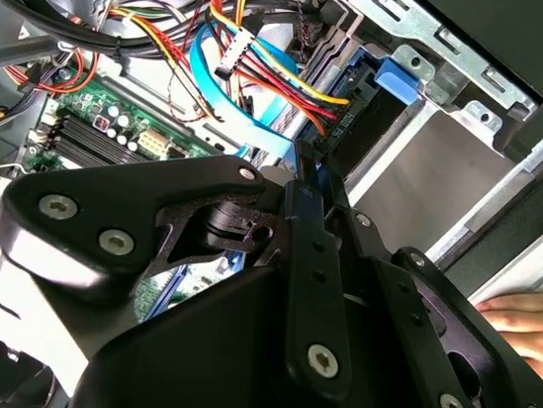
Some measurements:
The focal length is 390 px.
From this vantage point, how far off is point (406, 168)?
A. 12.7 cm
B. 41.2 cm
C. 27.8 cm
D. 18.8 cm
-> C
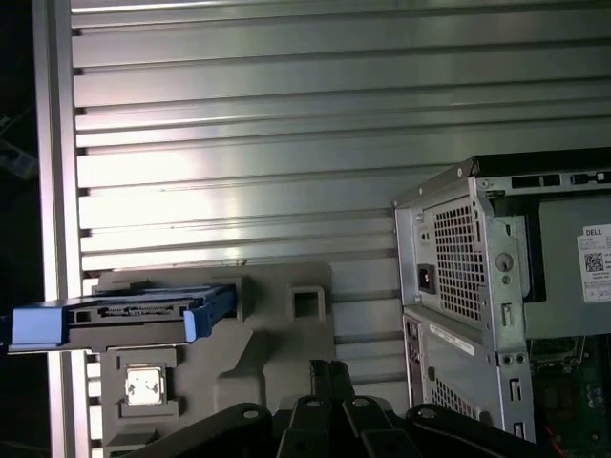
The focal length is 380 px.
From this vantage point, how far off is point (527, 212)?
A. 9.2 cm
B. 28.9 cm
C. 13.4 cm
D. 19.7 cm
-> D
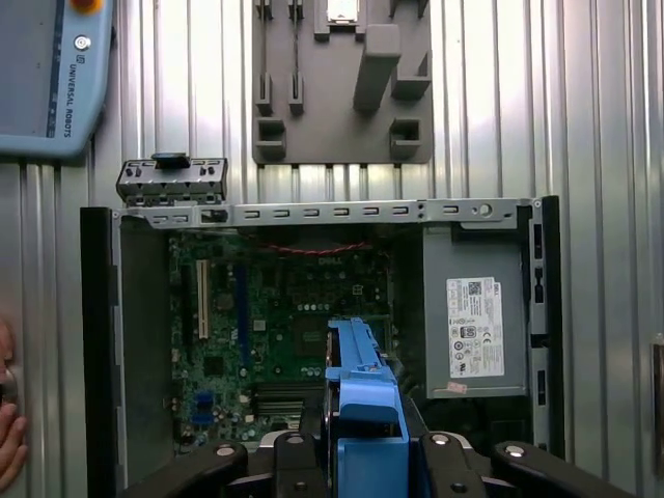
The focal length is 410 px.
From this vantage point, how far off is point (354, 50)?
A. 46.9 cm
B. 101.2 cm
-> A
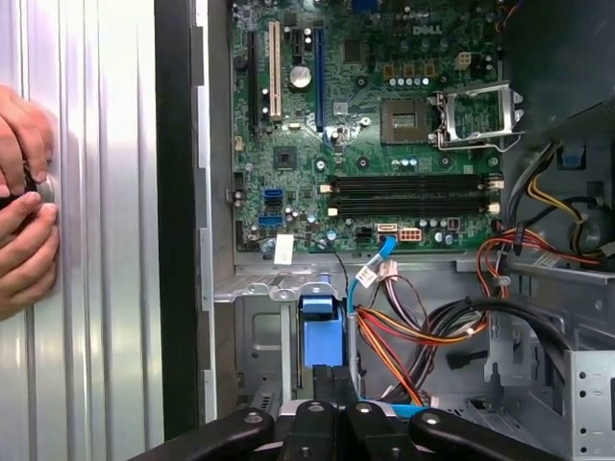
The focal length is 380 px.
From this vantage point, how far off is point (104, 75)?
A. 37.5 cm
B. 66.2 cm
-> A
